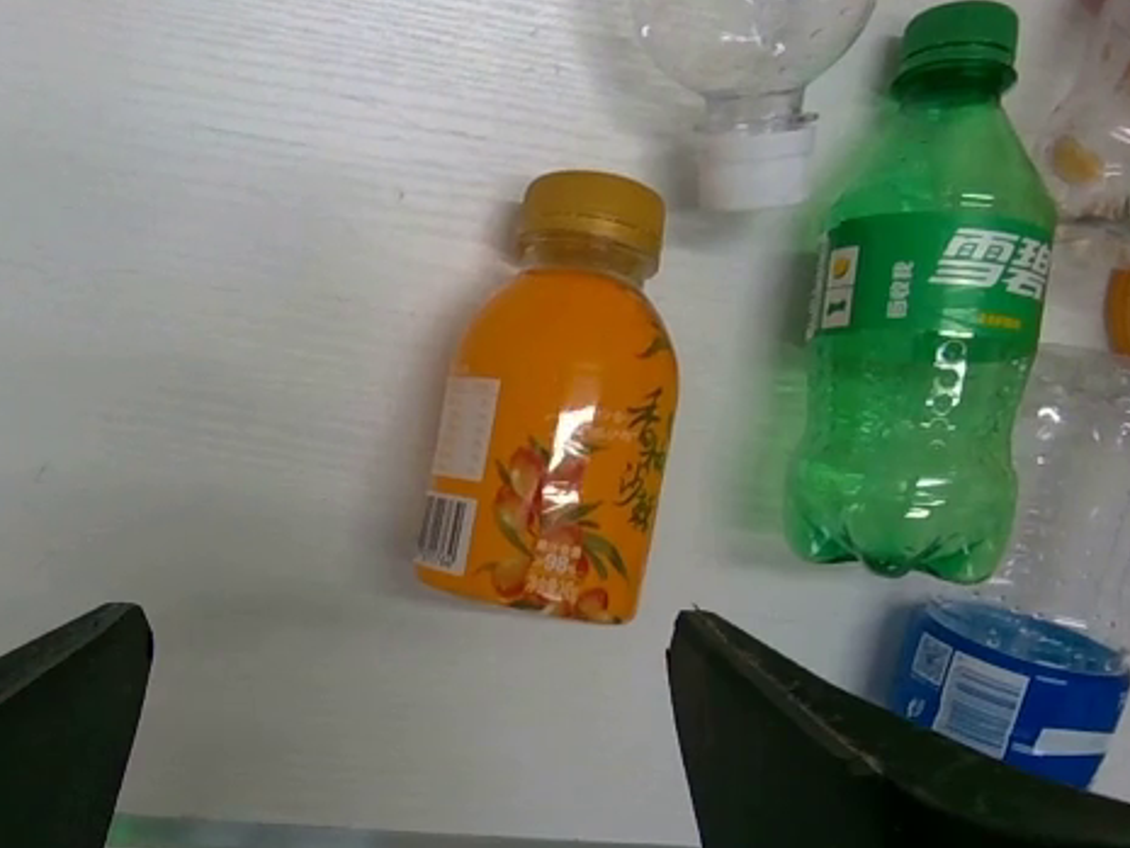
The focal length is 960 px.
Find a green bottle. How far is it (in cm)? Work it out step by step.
Position in the image: (934, 263)
Endpoints: (889, 575), (972, 2)
Size in pixels = sqrt((972 - 889)^2 + (575 - 2)^2) = 579 px
Real size ≈ 15.8 cm
Distance from the camera = focal length * real size / size in pixels = 960 * 15.8 / 579 = 26.2 cm
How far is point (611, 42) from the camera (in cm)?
27.2
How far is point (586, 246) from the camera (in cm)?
24.9
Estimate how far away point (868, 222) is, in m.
0.259
